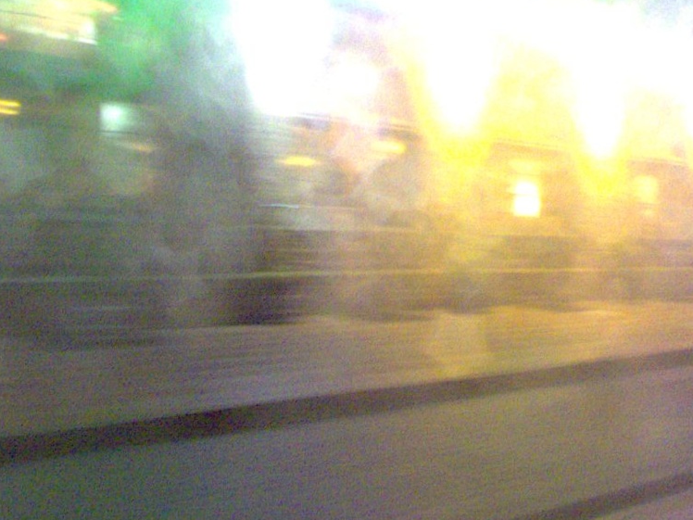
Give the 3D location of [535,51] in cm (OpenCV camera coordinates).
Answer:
(323, -343, 1570)

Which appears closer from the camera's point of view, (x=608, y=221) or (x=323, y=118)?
(x=323, y=118)

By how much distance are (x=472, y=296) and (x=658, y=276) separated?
6.01 m

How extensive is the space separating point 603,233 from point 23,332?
11.1m

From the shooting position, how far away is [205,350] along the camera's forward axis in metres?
9.15

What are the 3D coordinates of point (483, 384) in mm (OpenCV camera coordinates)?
(1313, 1142, 8815)

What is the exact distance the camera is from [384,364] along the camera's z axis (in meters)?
8.96

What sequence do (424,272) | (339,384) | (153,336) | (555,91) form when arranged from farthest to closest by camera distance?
(555,91) > (424,272) > (153,336) > (339,384)

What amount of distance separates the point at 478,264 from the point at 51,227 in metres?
6.63

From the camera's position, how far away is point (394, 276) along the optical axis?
13511 mm

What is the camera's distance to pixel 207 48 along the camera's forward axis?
10928 mm

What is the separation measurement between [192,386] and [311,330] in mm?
3744

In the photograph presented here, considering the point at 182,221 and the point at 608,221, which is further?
the point at 608,221

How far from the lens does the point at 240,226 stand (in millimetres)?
11317

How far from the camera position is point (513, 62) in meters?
15.3

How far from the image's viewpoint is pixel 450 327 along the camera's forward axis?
11.8 m

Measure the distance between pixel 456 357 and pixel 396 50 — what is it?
5718 millimetres

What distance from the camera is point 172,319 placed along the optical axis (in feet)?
35.0

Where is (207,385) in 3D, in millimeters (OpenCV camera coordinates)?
(-1130, 982, 7507)

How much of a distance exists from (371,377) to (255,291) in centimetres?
353

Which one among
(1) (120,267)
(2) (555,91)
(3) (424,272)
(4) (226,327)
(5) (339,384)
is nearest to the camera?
(5) (339,384)

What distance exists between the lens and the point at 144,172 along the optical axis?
1295cm
